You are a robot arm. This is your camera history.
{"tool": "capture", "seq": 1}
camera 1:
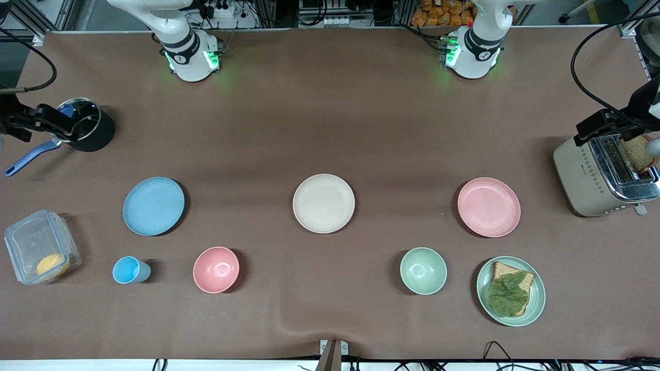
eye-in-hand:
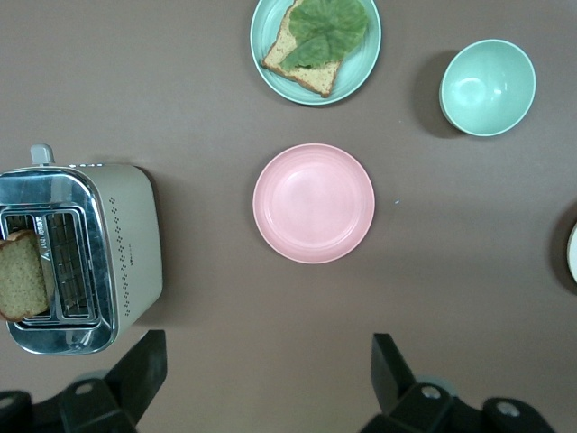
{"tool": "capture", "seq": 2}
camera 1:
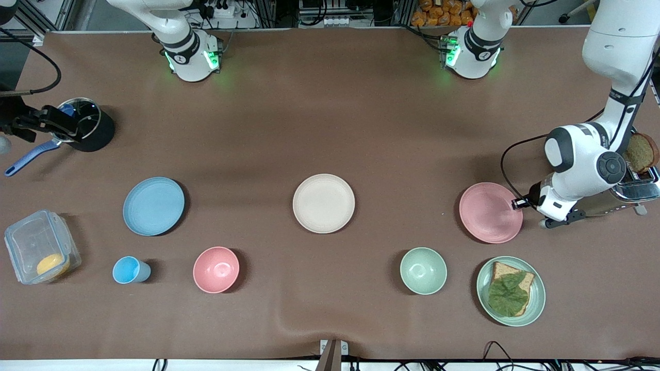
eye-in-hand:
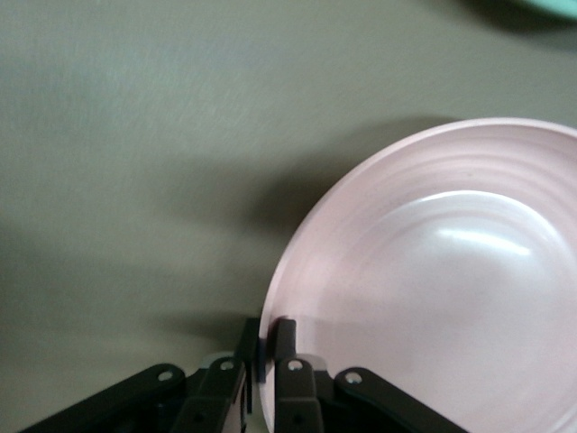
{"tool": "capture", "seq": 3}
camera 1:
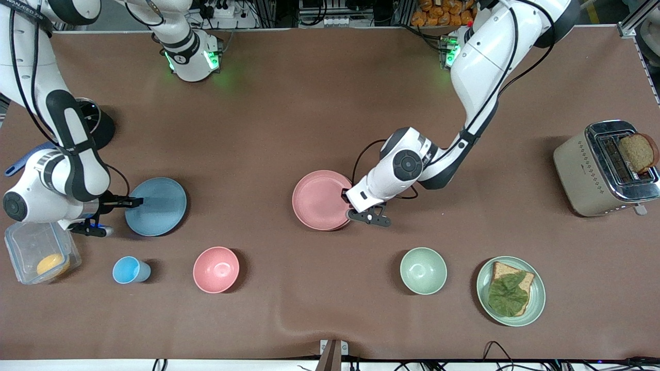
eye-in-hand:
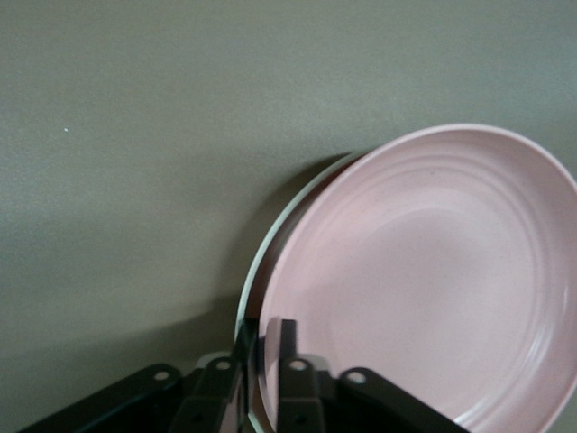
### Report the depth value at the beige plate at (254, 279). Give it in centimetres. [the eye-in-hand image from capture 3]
Roughly 17.4cm

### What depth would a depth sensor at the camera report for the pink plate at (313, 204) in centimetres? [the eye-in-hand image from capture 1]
Roughly 59.4cm

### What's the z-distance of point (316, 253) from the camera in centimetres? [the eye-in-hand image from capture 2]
Roughly 15.7cm

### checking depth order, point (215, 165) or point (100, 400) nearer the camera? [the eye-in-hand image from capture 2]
Point (100, 400)

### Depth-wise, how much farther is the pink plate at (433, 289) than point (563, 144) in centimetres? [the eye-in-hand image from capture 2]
Roughly 2.9cm

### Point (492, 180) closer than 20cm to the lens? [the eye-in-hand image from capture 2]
Yes

